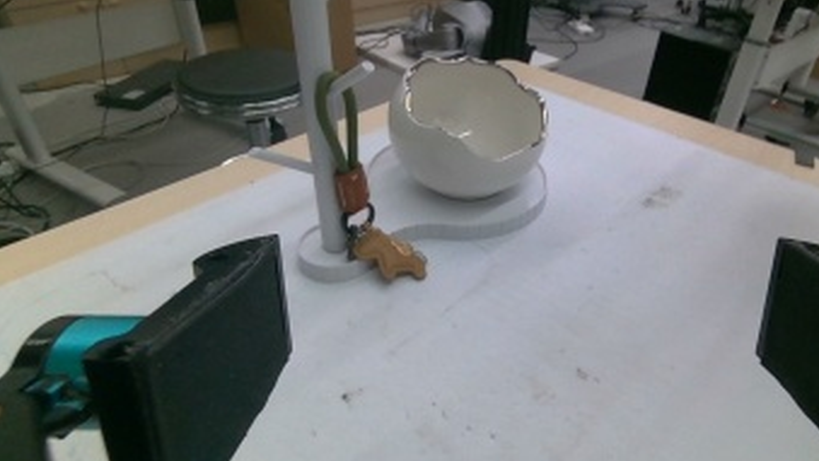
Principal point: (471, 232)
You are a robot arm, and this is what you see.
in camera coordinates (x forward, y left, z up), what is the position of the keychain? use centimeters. (38.8, 7.3, -1.2)
